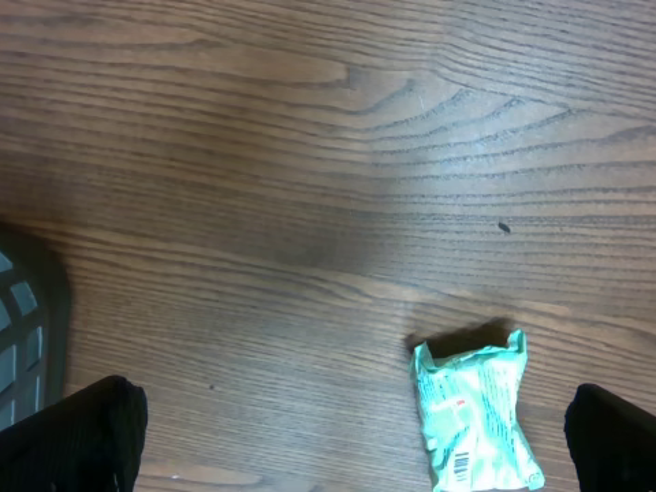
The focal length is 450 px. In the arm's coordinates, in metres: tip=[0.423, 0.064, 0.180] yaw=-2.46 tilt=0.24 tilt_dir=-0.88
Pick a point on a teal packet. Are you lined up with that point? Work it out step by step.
Teal packet: at (481, 459)
Where the gripper would land: (351, 239)
Offset right in the image: about 0.086 m
Offset up in the image: about -0.140 m
Image right, in the arm's axes = (cos(yaw), sin(yaw)) = (cos(-2.46), sin(-2.46)) = (-0.777, -0.630)
Image up, in the arm's axes = (-sin(yaw), cos(yaw)) = (0.630, -0.777)
Move = offset right * image right + offset up * image up = 0.086 * (-0.777, -0.630) + (-0.140) * (0.630, -0.777) = (-0.155, 0.055) m
New position = tip + move = (0.423, 0.064) + (-0.155, 0.055) = (0.268, 0.119) m
Distance to move = sqrt((-0.155)^2 + 0.055^2) = 0.164 m
Lined up (within 0.02 m)? 0.164 >= 0.02, so no
